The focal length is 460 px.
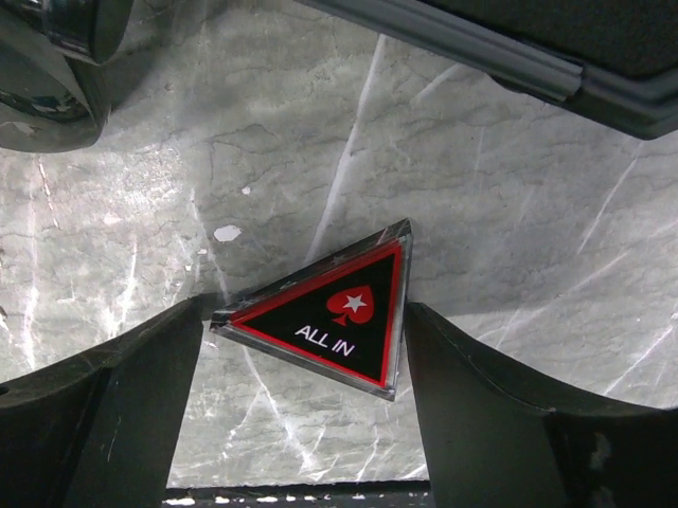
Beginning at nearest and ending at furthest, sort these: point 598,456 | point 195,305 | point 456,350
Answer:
point 598,456 < point 456,350 < point 195,305

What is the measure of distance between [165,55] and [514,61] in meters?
0.083

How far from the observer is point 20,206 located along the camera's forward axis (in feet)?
0.420

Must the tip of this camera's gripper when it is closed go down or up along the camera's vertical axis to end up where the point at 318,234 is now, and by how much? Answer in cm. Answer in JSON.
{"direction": "up", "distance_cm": 2.4}

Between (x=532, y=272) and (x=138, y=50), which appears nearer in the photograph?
(x=138, y=50)

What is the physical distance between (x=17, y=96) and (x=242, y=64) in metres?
0.048

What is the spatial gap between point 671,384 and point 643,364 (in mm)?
18

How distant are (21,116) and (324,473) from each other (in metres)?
0.180

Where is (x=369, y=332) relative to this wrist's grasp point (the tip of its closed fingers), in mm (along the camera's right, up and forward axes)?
(22, -8, 1)

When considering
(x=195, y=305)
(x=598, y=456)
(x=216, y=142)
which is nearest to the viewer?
(x=598, y=456)

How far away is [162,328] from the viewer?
0.112m

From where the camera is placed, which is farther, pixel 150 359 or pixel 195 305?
pixel 195 305

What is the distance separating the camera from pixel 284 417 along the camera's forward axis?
0.182 m

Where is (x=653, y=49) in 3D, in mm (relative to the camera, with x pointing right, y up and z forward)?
(42, 27, 62)

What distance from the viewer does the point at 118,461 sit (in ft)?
0.285

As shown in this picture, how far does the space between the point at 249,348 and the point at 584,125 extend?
4.84 inches

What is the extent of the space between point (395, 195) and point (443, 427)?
0.202 ft

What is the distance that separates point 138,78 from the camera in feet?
0.361

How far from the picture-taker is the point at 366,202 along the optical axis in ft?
0.430

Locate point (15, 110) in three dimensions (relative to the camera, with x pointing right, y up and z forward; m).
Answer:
(-0.064, 0.029, 0.088)

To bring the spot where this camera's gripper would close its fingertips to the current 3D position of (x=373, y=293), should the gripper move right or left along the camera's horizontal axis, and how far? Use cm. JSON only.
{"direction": "right", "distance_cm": 2.3}

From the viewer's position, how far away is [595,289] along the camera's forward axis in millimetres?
151

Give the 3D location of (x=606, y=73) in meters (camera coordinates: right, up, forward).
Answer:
(0.036, 0.024, 0.063)

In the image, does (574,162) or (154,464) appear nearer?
(154,464)

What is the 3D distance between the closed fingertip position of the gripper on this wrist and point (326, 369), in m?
0.025

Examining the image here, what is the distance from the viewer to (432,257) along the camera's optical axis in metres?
0.142

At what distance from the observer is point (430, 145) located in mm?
122
